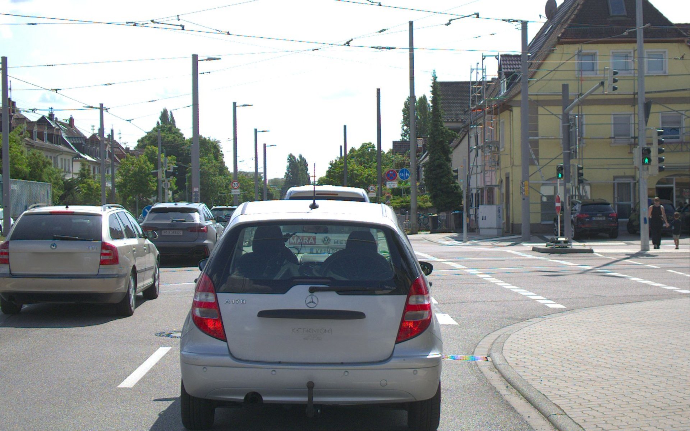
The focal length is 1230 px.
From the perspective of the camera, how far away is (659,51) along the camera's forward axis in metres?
56.9

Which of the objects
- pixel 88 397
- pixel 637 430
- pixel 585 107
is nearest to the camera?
pixel 637 430

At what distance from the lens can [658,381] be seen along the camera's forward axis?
1062 centimetres

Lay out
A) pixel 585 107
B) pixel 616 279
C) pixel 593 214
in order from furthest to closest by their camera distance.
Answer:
pixel 585 107 > pixel 593 214 > pixel 616 279

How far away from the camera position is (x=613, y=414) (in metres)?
9.13

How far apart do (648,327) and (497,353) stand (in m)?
3.07

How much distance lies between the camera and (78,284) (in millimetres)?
15054

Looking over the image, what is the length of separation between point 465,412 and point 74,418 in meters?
2.91

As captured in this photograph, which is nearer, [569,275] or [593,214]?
[569,275]

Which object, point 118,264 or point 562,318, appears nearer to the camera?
point 118,264

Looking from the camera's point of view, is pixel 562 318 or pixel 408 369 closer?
pixel 408 369

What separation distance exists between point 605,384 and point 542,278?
46.8 feet

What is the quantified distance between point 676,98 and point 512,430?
50.6m

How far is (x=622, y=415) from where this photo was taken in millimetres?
9076

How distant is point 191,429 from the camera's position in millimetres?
7826

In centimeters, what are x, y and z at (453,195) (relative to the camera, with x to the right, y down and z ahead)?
(704, -101, 7799)

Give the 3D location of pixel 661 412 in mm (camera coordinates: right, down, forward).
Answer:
(2344, 1470, 9057)

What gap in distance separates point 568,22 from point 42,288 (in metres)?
50.9

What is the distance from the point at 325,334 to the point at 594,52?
51248mm

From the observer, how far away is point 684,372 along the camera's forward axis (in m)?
11.2

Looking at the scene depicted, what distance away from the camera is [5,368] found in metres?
11.4

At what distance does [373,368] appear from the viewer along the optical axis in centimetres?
759

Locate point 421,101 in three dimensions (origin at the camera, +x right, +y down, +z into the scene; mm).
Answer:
(4029, -5564, 62667)
